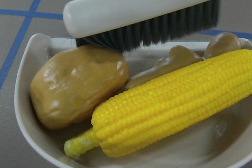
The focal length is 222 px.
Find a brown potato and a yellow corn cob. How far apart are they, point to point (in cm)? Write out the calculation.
Brown potato: at (77, 84), depth ≈ 18.3 cm
Yellow corn cob: at (187, 98), depth ≈ 17.1 cm
Gap in the image plane ≈ 8.8 cm
Depth gap = 18.3 - 17.1 = 1.2 cm
Total distance = √(gap in the image plane² + depth gap²) = √(8.8² + 1.2²) = 8.9 cm
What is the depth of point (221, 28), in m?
0.30
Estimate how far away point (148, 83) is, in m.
0.18
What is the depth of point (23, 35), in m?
0.28
